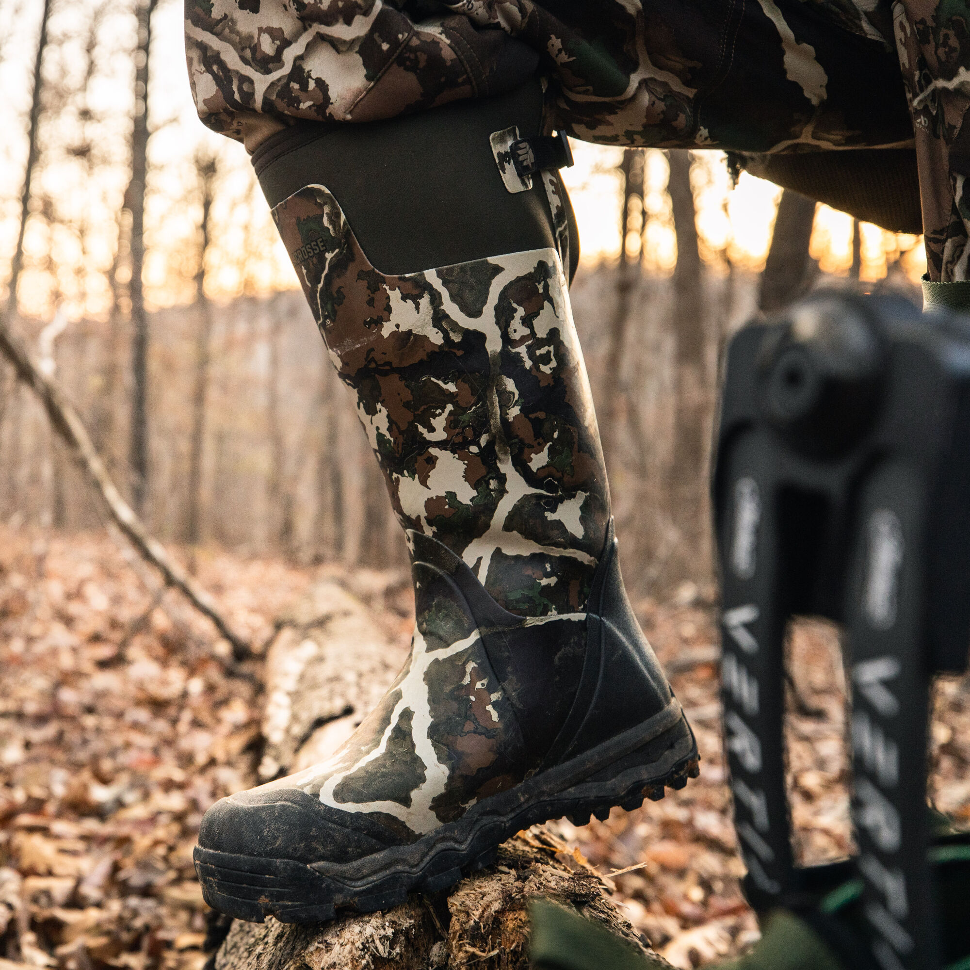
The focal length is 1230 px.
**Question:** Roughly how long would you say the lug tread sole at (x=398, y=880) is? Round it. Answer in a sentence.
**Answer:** It comes to about 31 centimetres.

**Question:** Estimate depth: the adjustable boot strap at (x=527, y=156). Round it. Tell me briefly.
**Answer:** Estimated at 74 centimetres.

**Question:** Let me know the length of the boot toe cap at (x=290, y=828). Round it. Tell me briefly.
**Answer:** close to 12 centimetres

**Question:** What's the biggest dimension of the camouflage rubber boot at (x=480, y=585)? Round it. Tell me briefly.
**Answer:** Roughly 47 centimetres.

